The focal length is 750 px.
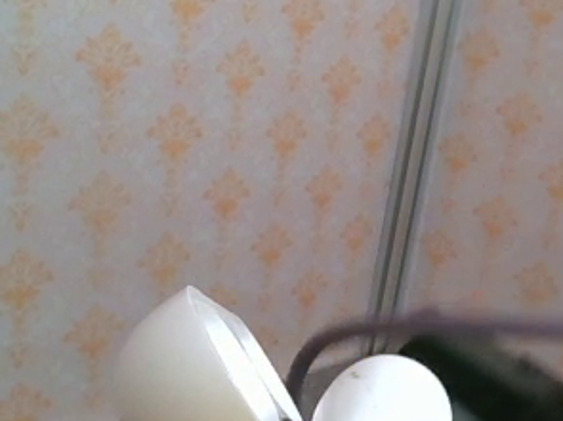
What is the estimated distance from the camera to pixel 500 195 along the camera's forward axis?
2.859ft

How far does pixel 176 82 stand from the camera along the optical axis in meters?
0.705

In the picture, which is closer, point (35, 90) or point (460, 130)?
point (35, 90)

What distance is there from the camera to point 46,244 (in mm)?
659

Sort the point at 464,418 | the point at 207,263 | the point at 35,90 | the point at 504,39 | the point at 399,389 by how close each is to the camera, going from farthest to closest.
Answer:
1. the point at 504,39
2. the point at 207,263
3. the point at 35,90
4. the point at 464,418
5. the point at 399,389

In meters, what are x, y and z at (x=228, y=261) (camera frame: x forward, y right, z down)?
(0.805, -0.055, 0.055)

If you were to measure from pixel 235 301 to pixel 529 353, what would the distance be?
350mm

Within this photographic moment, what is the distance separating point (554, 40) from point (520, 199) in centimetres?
17.8

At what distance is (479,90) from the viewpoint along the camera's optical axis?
2.903 ft

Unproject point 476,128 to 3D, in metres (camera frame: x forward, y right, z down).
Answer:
(0.891, 0.233, -0.098)

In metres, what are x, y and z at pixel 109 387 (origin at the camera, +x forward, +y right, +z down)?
(0.738, -0.166, 0.173)

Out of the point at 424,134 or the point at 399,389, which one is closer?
the point at 399,389

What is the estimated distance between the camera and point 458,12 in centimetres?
89.3

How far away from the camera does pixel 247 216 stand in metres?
0.806

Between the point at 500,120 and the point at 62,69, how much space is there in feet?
1.599

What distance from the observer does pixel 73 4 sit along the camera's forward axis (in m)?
0.624

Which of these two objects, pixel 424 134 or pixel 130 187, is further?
pixel 424 134

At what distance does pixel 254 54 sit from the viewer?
756 mm

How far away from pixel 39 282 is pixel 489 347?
0.476 metres

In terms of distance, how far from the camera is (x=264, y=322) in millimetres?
867

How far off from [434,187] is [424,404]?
88.4 centimetres

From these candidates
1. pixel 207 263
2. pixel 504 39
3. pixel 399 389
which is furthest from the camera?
pixel 504 39

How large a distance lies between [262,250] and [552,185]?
0.332m
